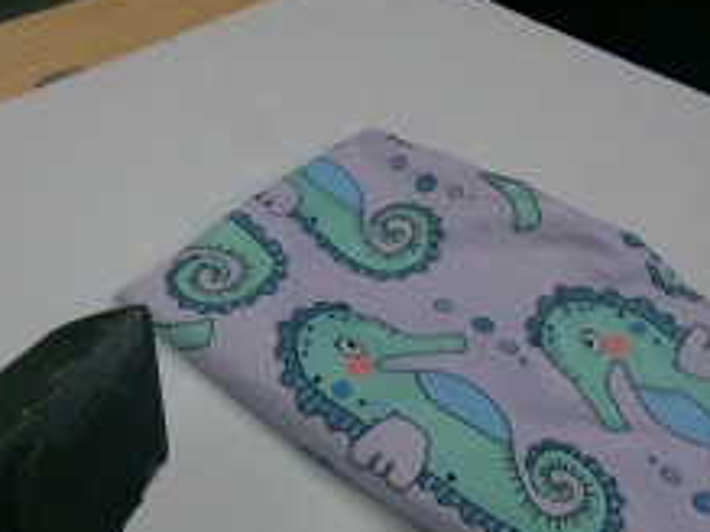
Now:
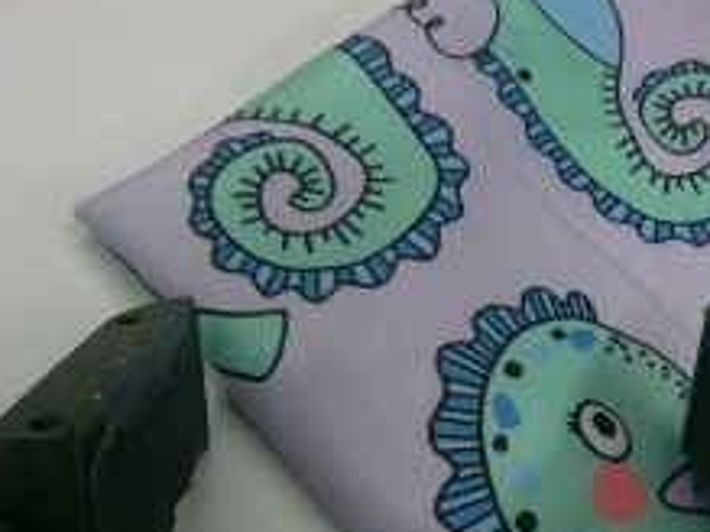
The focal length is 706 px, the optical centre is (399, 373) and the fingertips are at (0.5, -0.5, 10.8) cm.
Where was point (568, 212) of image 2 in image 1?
[338, 272]
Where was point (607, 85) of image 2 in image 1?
[357, 219]
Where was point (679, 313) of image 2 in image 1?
[391, 306]
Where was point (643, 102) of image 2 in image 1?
[373, 224]
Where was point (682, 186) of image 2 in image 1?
[394, 257]
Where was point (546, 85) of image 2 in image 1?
[325, 222]
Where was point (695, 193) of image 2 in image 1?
[400, 259]
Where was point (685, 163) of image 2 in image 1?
[394, 247]
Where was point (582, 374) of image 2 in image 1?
[342, 329]
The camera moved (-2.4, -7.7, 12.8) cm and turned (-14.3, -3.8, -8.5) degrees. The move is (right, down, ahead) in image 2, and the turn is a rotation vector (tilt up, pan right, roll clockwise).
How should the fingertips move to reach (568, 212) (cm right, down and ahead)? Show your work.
In image 1: (338, 272)
Lens distortion: small
With the camera's turn undone = (338, 272) rotated by (14.3, 3.8, 8.5) degrees = (413, 77)
Disparity in x = 413 − 568 = -155 px
Pixels from centre = 413 − 399 = 14 px
Depth = (focal length × move right − pixels from centre × move ahead) / disparity = (706 × (-2.4) − 14 × 12.8) / (-155) = (-1694.4 − 179.2) / (-155) = -1873.6 / (-155) = 12.1 cm
Right of the camera = (x − centre x) × depth / focal length = (568 − 399) × 12.1 / 706 = 2.9 cm
Down from the camera = (y − centre y) × depth / focal length = (212 − 373) × 12.1 / 706 = -2.8 cm
Offset = (right, down, depth) − fingertips = (2.9, -2.8, 12.1) − (0.5, -0.5, 10.8) = (2.4, -2.3, 1.3) cm
Between the fingers? no
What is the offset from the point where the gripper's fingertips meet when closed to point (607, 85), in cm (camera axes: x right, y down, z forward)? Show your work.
In image 1: (357, 219)
Lens distortion: small
With the camera's turn undone = (357, 219) rotated by (14.3, 3.8, 8.5) degrees = (442, 19)
Disparity in x = 442 − 607 = -165 px
Pixels from centre = 442 − 399 = 43 px
Depth = (focal length × move right − pixels from centre × move ahead) / disparity = (706 × (-2.4) − 43 × 12.8) / (-165) = (-1694.4 − 550.4) / (-165) = -2244.8 / (-165) = 13.6 cm
Right of the camera = (x − centre x) × depth / focal length = (607 − 399) × 13.6 / 706 = 4.0 cm
Down from the camera = (y − centre y) × depth / focal length = (85 − 373) × 13.6 / 706 = -5.5 cm
Offset = (right, down, depth) − fingertips = (4.0, -5.5, 13.6) − (0.5, -0.5, 10.8) = (3.5, -5.0, 2.8) cm
Between the fingers? no
